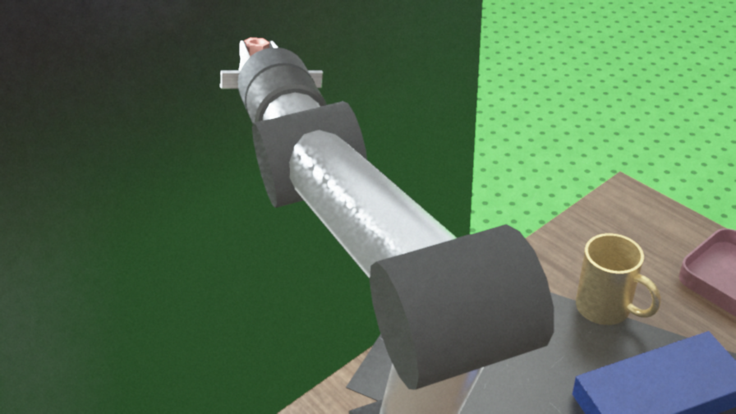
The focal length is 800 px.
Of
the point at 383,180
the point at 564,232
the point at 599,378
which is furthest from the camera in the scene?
the point at 564,232

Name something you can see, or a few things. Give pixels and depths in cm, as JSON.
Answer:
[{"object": "nut", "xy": [255, 45], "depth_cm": 92.3}, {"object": "mug", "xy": [610, 287], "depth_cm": 97.2}]

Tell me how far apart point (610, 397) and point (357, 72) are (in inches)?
23.42

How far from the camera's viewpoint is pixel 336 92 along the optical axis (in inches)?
47.24

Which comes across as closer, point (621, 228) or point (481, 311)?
point (481, 311)

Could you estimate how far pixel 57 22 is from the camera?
862 millimetres

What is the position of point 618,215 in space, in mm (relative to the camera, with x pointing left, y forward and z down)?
(-364, 1171, 13)

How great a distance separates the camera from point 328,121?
685 mm

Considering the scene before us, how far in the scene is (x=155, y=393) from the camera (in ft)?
4.12

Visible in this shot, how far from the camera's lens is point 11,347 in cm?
102.9

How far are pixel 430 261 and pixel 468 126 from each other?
1.05m

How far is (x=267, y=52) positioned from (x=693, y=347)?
0.59 meters

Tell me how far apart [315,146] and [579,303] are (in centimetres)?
51.9

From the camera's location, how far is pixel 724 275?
106.9 cm

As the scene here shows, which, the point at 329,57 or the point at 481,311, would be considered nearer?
the point at 481,311

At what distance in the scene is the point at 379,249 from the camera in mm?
507

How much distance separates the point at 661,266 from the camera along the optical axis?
109.0 cm

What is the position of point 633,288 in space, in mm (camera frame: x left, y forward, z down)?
(-325, 985, 100)
